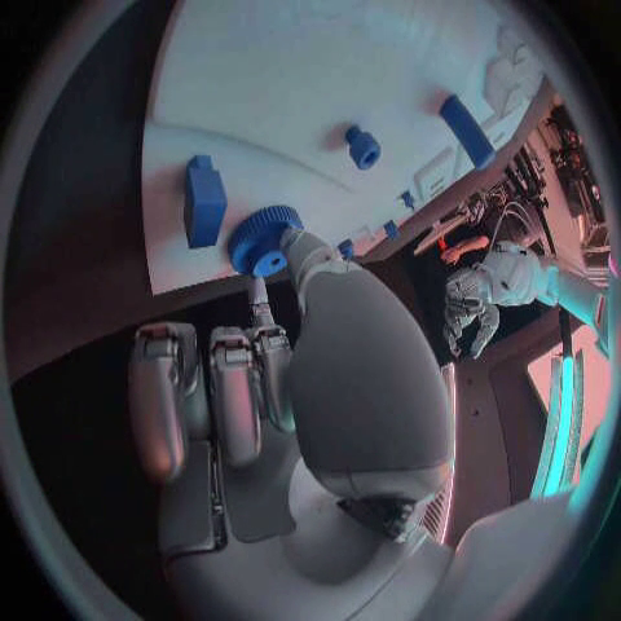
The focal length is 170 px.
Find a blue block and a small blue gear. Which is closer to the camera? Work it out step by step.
Blue block: pixel (206, 197), depth ≈ 4.9 cm
Small blue gear: pixel (255, 233), depth ≈ 10.2 cm
Depths: 4.9 < 10.2
Closer to the camera: blue block
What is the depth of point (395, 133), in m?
0.077
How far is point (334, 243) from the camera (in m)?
0.227
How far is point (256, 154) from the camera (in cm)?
6.4
